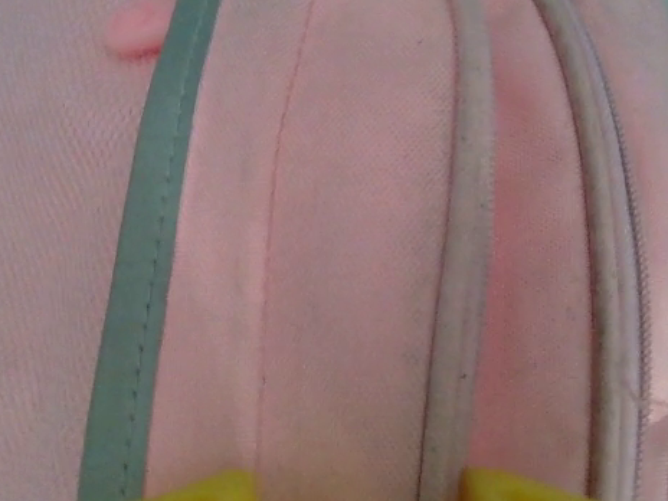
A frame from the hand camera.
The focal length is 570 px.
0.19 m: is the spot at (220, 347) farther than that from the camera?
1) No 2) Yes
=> 1
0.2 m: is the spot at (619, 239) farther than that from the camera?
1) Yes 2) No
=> 2
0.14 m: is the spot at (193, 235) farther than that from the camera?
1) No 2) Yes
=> 1
